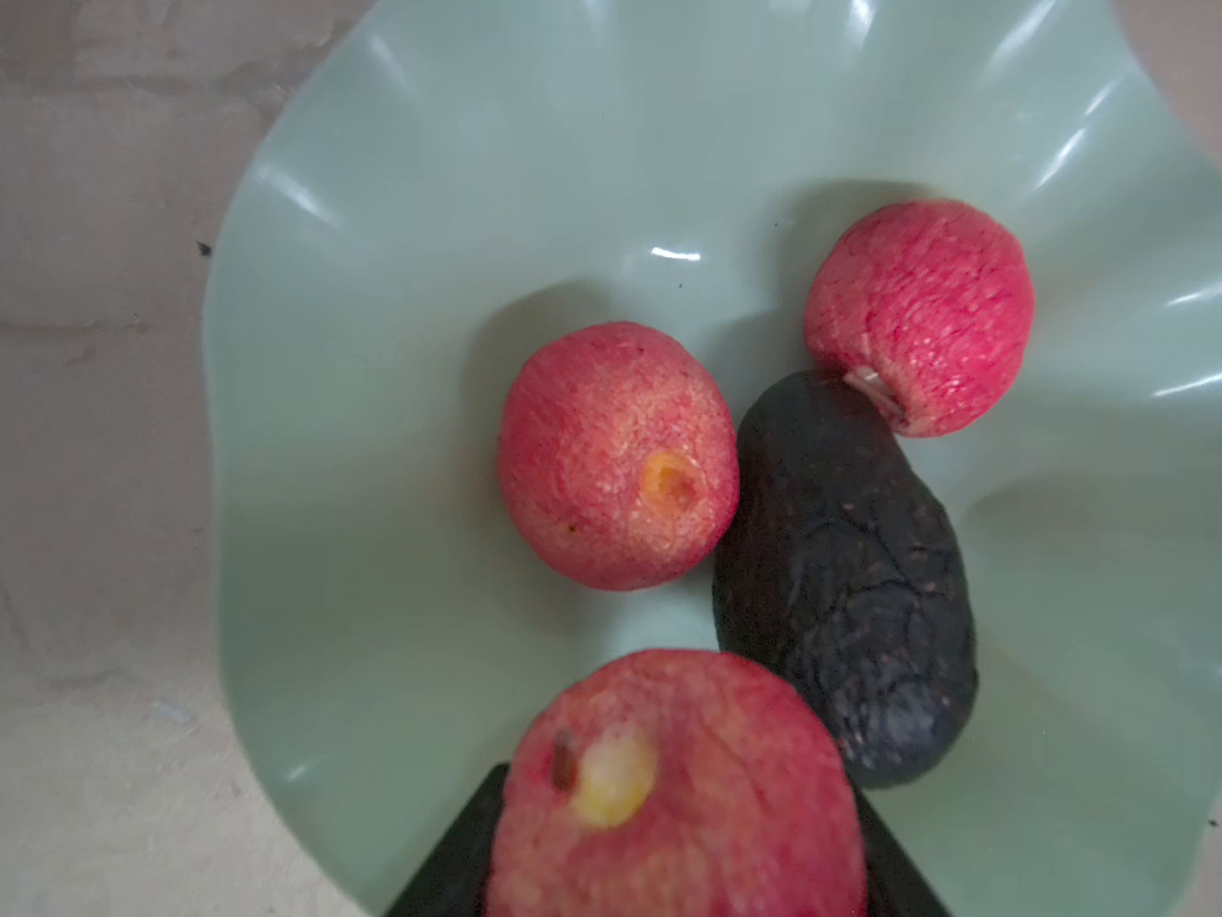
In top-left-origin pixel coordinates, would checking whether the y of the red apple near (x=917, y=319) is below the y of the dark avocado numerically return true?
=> yes
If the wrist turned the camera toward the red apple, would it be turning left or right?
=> right
